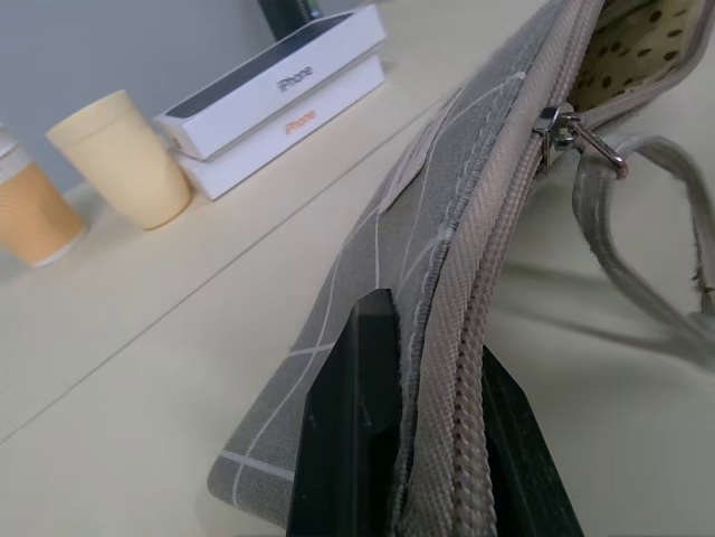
The camera depth at the spot at pixel (x=419, y=399) is 61 mm.
Of the spot at pixel (x=631, y=349) and the spot at pixel (x=476, y=135), the lower depth value goes to the spot at pixel (x=476, y=135).
The spot at pixel (x=118, y=344) and the spot at pixel (x=344, y=151) differ in depth, and the closer of them is the spot at pixel (x=118, y=344).
The spot at pixel (x=75, y=222) lies at roughly 382 mm from the camera.
The estimated depth of the spot at pixel (x=469, y=167) from the camera is 78 mm.
